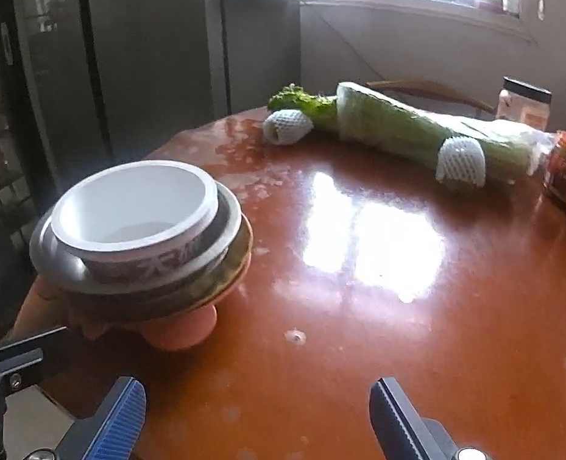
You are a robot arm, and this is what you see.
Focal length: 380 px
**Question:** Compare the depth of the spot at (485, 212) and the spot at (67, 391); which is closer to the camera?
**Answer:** The spot at (67, 391).

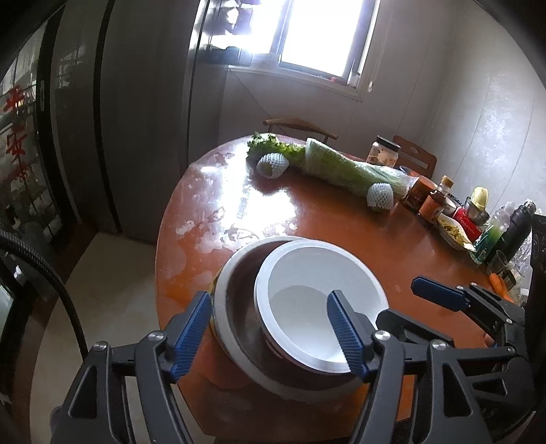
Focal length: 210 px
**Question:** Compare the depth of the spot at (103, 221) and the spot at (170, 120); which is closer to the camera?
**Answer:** The spot at (170, 120).

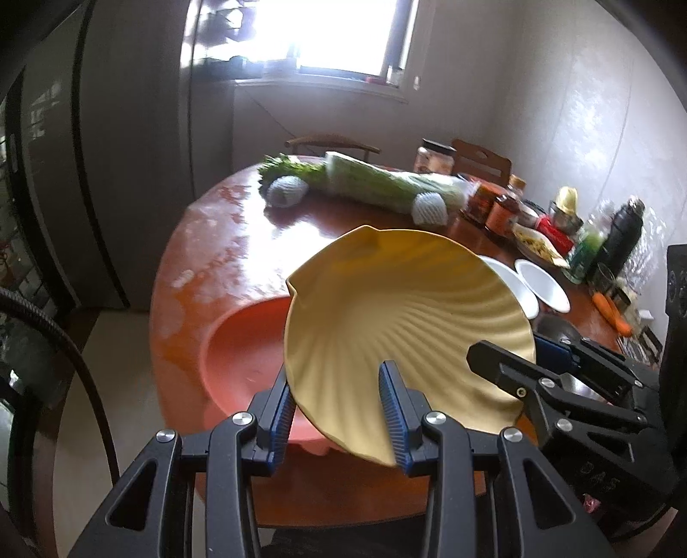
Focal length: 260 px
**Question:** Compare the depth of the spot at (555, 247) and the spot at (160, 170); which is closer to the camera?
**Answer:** The spot at (555, 247).

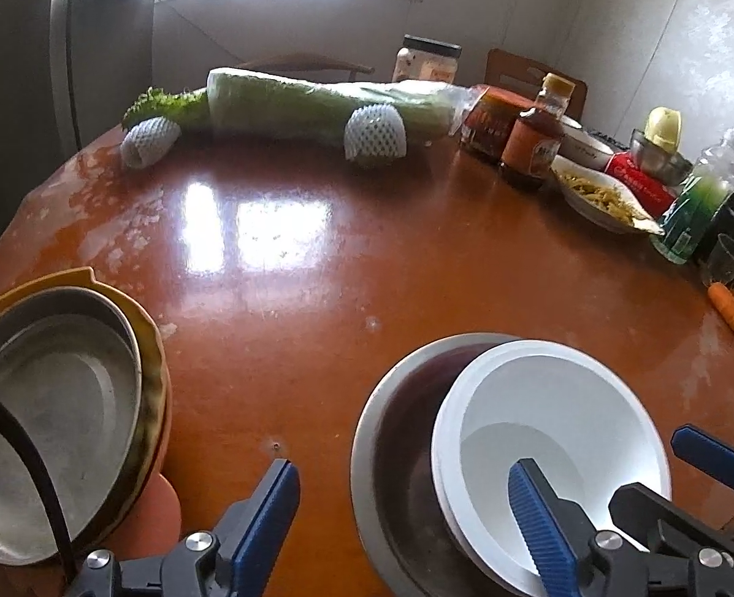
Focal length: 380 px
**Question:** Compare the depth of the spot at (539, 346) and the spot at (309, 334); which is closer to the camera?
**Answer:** The spot at (539, 346).

